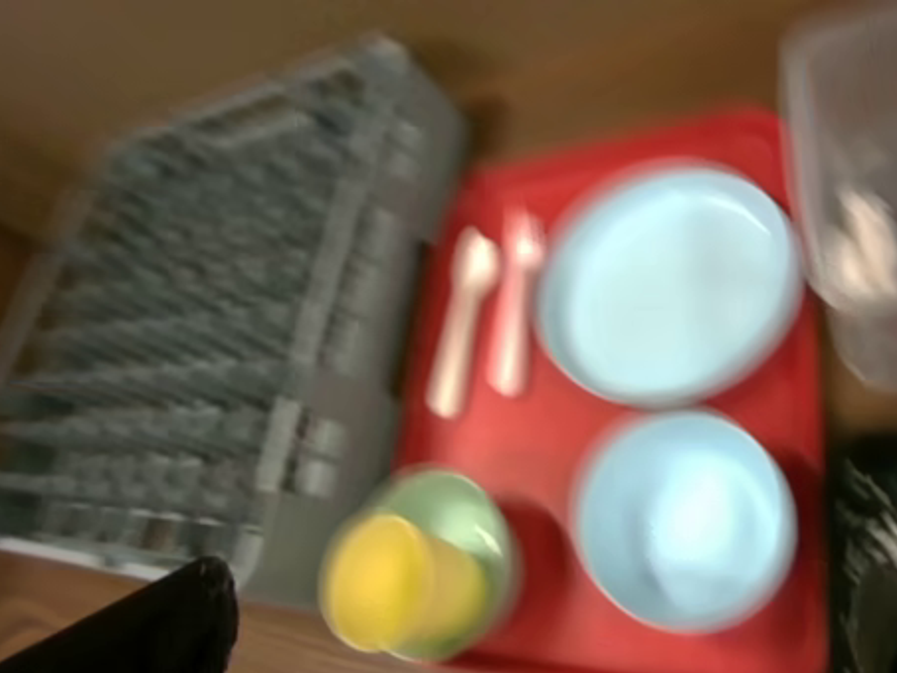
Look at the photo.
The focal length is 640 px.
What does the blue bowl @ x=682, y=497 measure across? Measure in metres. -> 0.121 m wide.
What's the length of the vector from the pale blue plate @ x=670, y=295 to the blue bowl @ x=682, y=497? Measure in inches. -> About 5.7 in apart.
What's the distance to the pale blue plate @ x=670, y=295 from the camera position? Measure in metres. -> Roughly 0.459 m.
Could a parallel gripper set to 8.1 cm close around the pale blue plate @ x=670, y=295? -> no
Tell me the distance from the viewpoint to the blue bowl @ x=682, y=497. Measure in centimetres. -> 39.7 cm from the camera.
